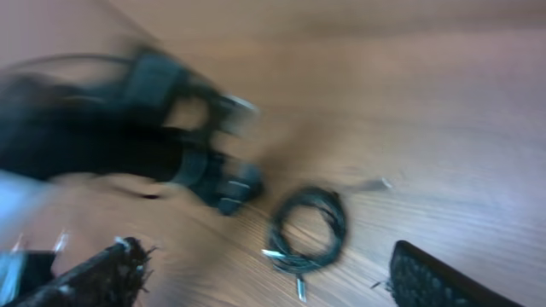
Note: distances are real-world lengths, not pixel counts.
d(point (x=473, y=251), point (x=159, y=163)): 375 mm
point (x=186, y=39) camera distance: 836 mm
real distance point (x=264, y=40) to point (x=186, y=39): 316 mm
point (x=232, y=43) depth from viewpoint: 707 mm
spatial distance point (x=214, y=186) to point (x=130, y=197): 533 mm
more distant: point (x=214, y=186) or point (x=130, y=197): Point (x=130, y=197)
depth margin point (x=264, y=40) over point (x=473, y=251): 317 mm
